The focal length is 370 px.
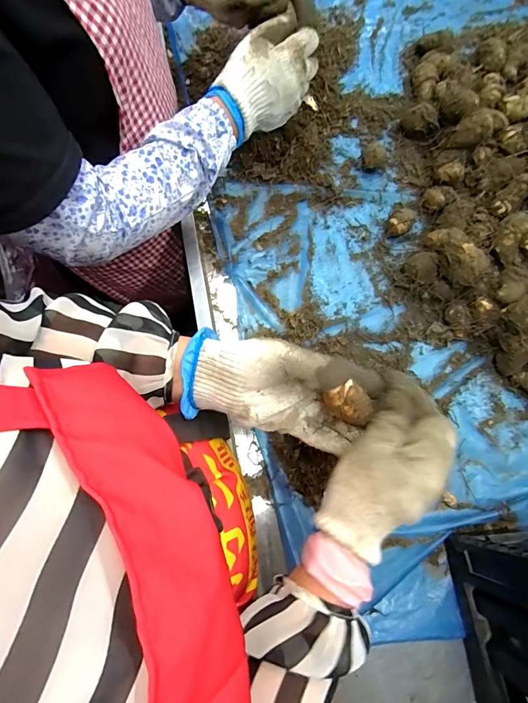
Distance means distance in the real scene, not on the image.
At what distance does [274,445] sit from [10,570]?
339 millimetres

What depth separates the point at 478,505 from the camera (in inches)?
17.88

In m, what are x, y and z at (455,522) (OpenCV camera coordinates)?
(0.227, 0.202, 0.442)

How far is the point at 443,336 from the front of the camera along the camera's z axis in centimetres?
49.7

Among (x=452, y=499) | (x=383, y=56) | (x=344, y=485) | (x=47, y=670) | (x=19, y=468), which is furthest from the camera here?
(x=383, y=56)

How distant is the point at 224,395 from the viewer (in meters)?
0.321

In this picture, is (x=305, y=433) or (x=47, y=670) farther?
(x=305, y=433)

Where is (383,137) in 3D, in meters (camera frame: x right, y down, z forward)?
(0.186, -0.333, 0.579)

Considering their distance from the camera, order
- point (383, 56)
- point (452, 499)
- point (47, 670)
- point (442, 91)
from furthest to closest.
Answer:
point (383, 56), point (442, 91), point (452, 499), point (47, 670)

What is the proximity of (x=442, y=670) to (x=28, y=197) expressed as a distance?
0.631 m

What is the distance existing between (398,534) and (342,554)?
0.203 m

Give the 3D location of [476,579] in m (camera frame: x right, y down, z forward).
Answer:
(0.218, 0.234, 0.382)

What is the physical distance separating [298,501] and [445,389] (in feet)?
0.775

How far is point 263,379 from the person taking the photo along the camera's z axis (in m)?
0.314

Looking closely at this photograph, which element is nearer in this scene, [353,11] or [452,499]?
[452,499]

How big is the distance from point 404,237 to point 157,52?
0.387m

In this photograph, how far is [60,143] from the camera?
0.305 meters

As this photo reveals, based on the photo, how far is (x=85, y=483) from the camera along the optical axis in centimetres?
18.1

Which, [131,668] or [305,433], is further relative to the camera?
[305,433]

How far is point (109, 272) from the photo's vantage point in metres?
0.546

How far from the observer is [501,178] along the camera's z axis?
503 mm

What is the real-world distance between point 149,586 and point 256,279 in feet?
1.346

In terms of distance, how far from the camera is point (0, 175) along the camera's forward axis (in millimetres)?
280
